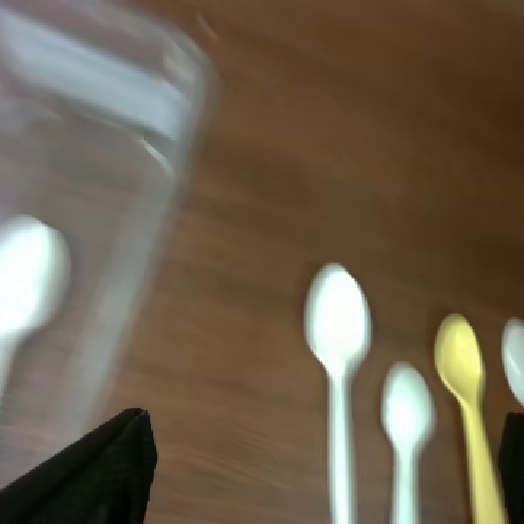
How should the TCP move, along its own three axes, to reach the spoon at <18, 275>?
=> You'd move 16.6 centimeters left, 4.0 centimeters down and 15.2 centimeters forward.
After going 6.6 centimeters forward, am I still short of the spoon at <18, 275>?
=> Yes
